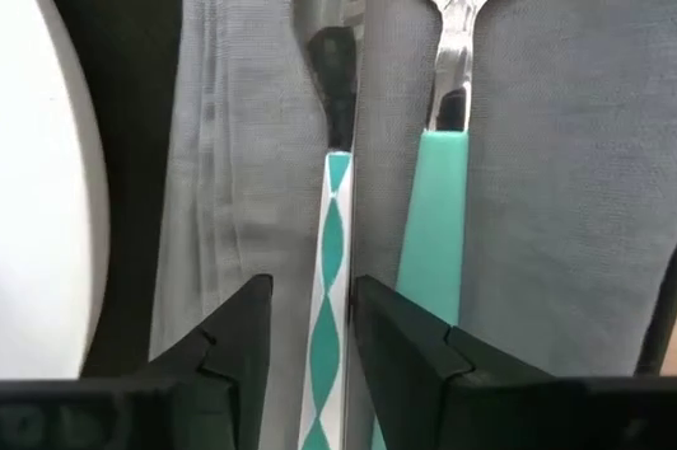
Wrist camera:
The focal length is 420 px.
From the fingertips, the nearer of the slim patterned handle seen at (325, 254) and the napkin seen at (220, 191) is the slim patterned handle.
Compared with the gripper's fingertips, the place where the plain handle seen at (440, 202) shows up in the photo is higher.
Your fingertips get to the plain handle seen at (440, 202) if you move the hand 0.027 meters to the right, 0.027 meters up and 0.002 meters back.
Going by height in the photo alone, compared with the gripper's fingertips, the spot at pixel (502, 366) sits lower.
